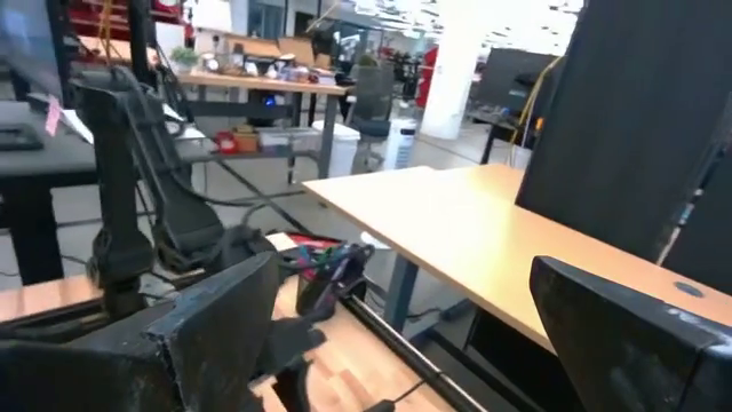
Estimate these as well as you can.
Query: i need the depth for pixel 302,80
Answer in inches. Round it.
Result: It's about 125 inches away.
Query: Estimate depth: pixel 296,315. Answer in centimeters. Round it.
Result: It's roughly 74 centimeters from the lens.
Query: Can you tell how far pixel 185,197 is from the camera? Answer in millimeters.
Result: Looks like 438 millimeters.
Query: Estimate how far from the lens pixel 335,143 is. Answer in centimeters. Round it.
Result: Roughly 355 centimeters.
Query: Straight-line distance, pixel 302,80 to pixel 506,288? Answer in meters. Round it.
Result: My estimate is 2.75 meters.
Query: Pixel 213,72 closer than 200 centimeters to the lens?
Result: no
